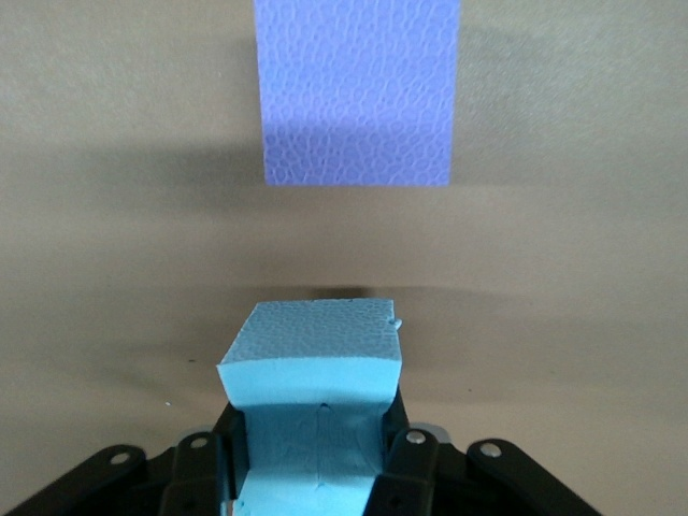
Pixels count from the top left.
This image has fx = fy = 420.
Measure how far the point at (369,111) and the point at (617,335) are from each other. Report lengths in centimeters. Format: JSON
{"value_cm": 17.1}
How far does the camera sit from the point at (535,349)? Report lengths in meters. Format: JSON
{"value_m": 0.210}
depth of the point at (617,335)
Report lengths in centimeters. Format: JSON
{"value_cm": 20.4}
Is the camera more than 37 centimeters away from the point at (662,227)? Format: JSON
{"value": false}
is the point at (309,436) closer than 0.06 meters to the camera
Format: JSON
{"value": false}
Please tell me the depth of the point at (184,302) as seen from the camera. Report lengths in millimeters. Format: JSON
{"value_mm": 218}
